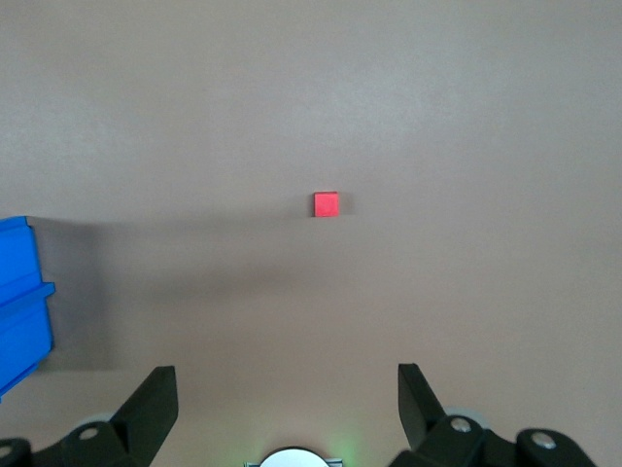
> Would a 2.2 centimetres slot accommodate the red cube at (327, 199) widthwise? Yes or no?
No.
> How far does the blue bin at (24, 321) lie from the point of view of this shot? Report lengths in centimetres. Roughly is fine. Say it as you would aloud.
Fifty-eight centimetres.
